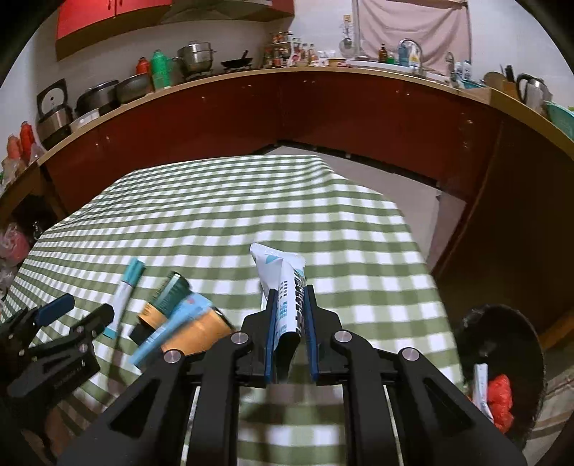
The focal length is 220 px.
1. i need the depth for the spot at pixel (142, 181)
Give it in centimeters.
40.4
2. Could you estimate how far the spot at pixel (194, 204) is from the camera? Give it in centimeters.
28.1
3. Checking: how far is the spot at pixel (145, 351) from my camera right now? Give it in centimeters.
11.5
